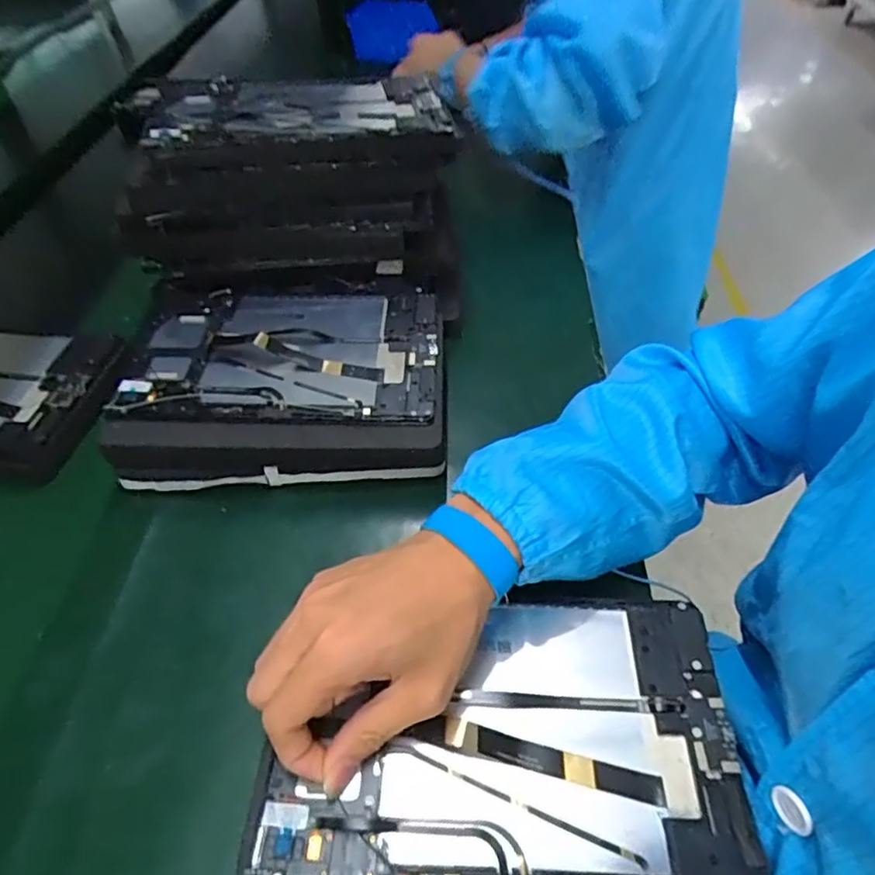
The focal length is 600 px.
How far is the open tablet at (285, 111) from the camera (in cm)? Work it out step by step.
Edge pixels: (114, 113), (444, 104)
True span ≈ 27.7 cm
Span in pixels = √((444 − 114)² + (113 − 104)²) = 330 px
Distance = focal length × true span / span in pixels = 600 × 27.7 / 330 = 50.4 cm
